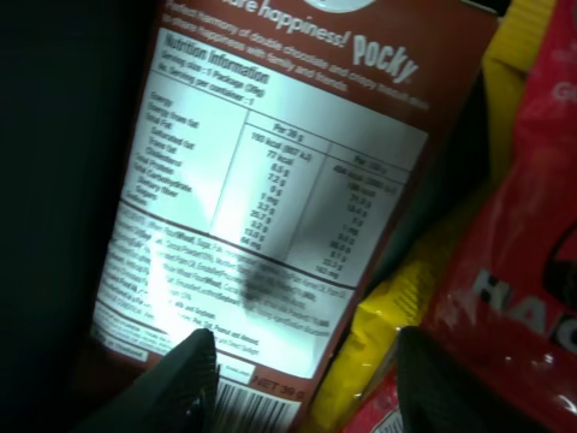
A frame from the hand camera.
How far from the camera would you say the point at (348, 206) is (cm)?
9.0
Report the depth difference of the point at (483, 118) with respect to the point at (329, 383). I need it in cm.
-2.3
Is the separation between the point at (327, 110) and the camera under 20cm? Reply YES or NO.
YES.
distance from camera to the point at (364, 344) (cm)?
10.1
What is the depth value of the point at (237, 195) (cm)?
9.2
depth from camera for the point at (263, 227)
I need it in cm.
9.4
